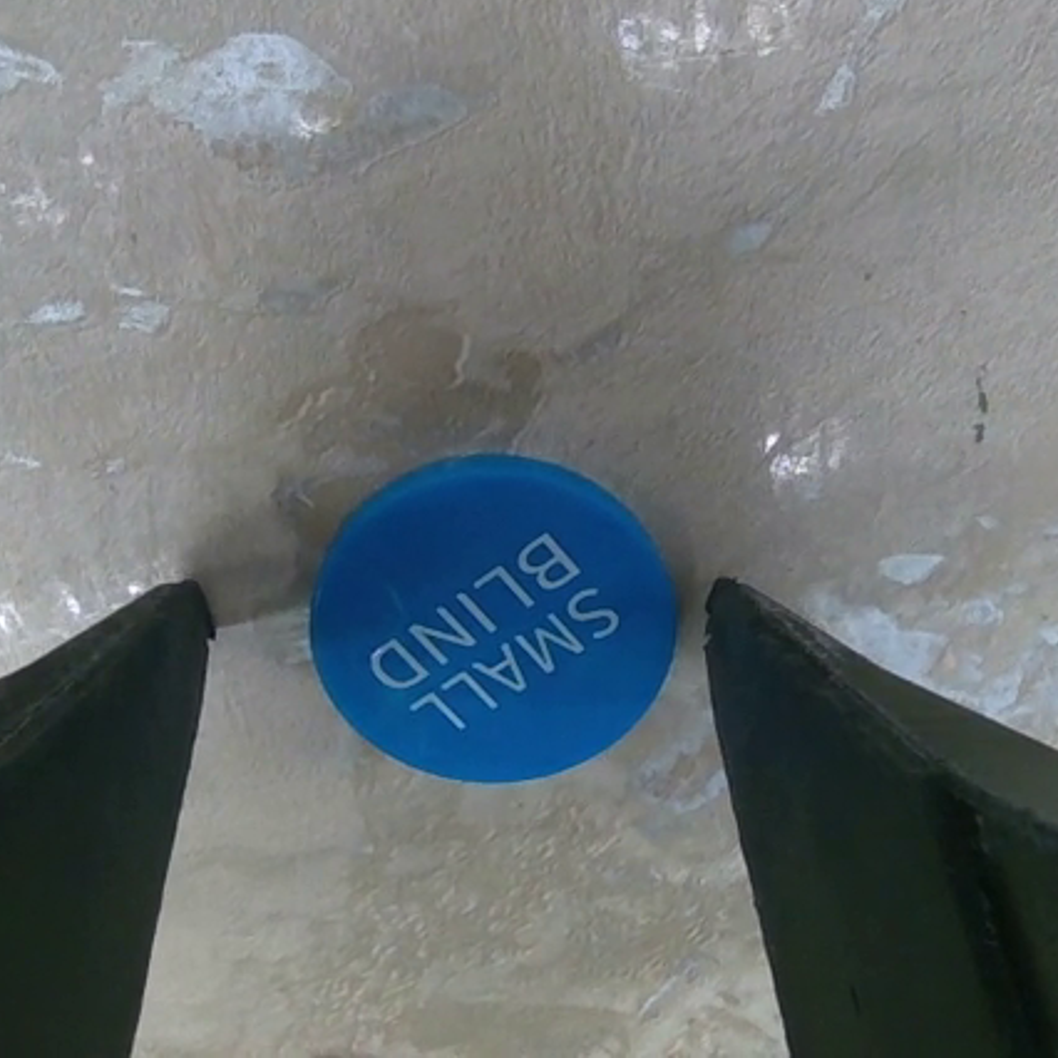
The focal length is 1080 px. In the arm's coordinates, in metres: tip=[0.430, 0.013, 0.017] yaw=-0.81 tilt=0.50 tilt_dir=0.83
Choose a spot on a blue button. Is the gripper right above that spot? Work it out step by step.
Blue button: at (497, 592)
Going straight down, the gripper lands at: (448, 665)
Error right in the image ≈ 0.007 m
Error up in the image ≈ 0.011 m
Image right, in the arm's axes = (cos(yaw), sin(yaw)) = (cos(-0.81), sin(-0.81)) = (0.689, -0.724)
Image up, in the arm's axes = (-sin(yaw), cos(yaw)) = (0.724, 0.689)
Move = error right × image right + error up × image up = 0.007 × (0.689, -0.724) + 0.011 × (0.724, 0.689) = (0.013, 0.003) m
New position = tip + move = (0.430, 0.013) + (0.013, 0.003) = (0.443, 0.016) m
Distance to move = √(0.013² + 0.003²) = 0.013 m
Lined up (within 0.02 m)? 0.013 < 0.02, so yes
